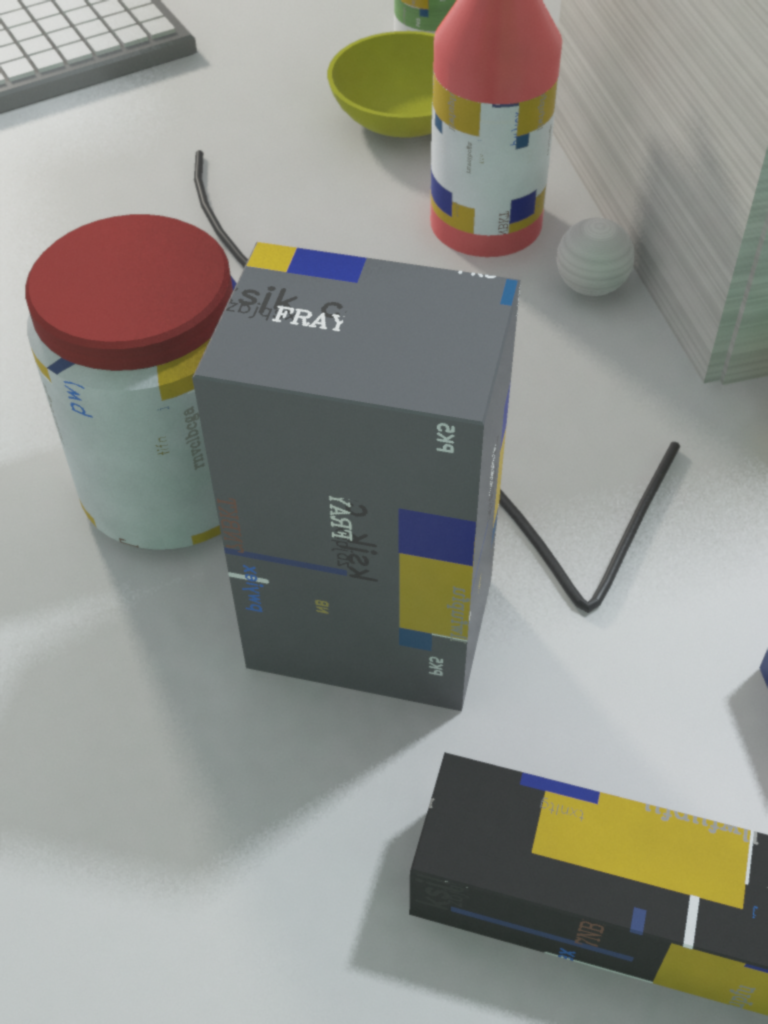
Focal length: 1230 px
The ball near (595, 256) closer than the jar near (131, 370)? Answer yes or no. no
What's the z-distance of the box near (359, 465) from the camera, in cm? 38.8 centimeters
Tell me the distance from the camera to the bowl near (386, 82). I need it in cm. 76.5 centimeters
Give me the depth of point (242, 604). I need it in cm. 46.7 centimeters
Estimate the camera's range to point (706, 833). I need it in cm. 41.5 centimeters
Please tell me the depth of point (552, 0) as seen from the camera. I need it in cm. 83.8 centimeters
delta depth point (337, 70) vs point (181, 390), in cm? 27.3 centimeters
